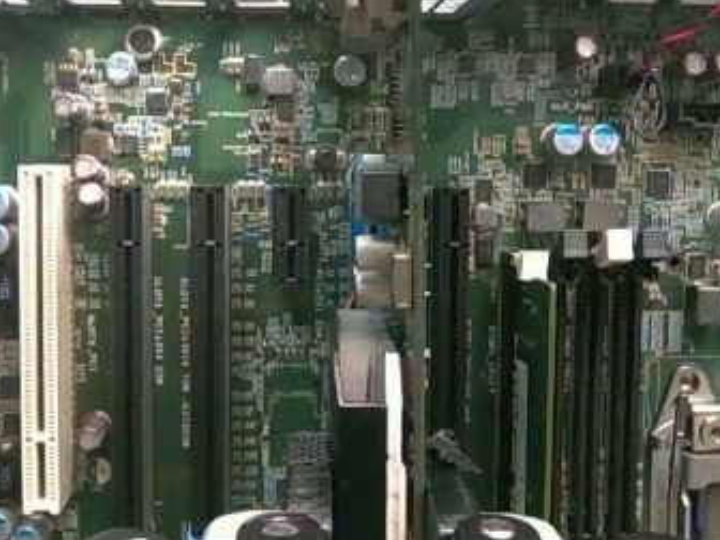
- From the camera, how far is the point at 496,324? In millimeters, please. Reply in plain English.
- The picture puts the point at 496,324 at a depth of 227 mm.
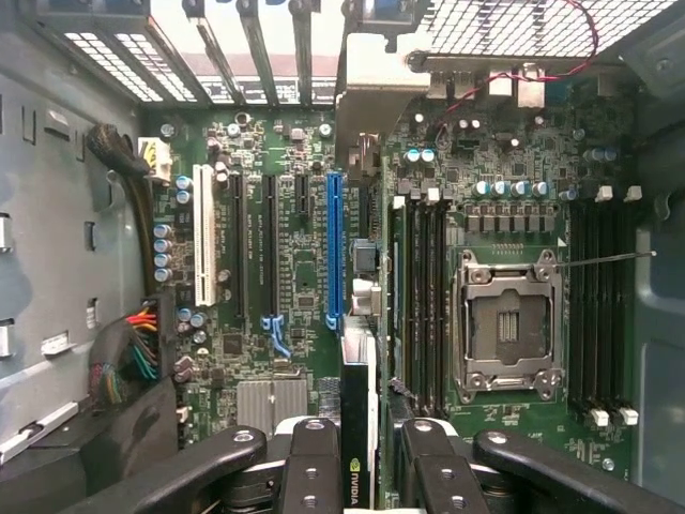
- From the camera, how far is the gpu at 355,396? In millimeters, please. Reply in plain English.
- The picture puts the gpu at 355,396 at a depth of 121 mm.
